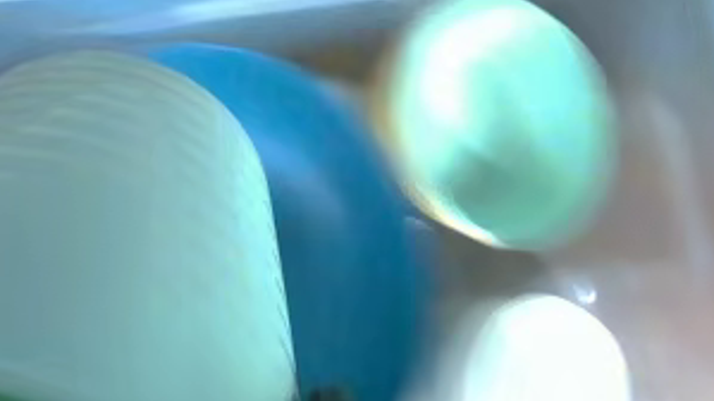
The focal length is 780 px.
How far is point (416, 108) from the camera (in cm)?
40.7
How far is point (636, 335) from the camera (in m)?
0.487
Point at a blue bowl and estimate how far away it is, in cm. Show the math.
Position in the image: (357, 263)
Edges: (243, 50), (400, 395)
Apparent span = √((400 - 243)² + (395 - 50)²) = 379 px
Actual span ≈ 16.3 cm
Distance = focal length × actual span / apparent span = 780 × 16.3 / 379 = 33.5 cm
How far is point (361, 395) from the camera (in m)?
0.339
